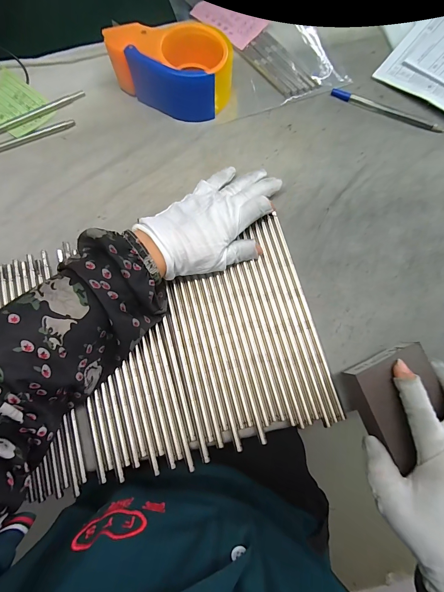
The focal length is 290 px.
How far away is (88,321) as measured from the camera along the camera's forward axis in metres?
0.22

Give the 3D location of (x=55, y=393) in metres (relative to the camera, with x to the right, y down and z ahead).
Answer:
(-0.129, 0.076, 0.221)

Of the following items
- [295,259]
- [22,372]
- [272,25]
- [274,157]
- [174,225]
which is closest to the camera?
[22,372]

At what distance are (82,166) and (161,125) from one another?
4.39 inches

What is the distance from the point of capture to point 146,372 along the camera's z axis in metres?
0.29

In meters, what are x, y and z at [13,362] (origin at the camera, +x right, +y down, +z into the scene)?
(-0.137, 0.044, 0.188)

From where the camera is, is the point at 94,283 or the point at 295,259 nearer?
the point at 94,283

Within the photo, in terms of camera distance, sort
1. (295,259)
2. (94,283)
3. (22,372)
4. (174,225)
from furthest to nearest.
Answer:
(295,259)
(174,225)
(94,283)
(22,372)

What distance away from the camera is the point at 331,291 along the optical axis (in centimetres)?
30.6

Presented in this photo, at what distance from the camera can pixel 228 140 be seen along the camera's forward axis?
0.36m

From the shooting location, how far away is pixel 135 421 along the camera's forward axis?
0.904 ft

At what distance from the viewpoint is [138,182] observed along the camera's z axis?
1.132 ft

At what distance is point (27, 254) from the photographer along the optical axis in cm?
32.3

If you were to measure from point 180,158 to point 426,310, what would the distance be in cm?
32.8

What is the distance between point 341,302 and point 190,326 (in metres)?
0.16

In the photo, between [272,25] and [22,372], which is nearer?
[22,372]

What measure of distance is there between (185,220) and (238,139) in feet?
0.51

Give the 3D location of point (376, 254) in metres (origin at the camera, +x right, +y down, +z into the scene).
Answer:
(0.170, -0.045, 0.315)

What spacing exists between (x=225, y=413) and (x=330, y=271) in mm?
185

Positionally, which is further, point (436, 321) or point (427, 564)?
point (436, 321)

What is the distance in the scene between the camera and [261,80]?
37.4 cm

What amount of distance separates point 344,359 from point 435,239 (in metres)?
0.17

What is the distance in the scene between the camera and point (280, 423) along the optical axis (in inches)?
10.72
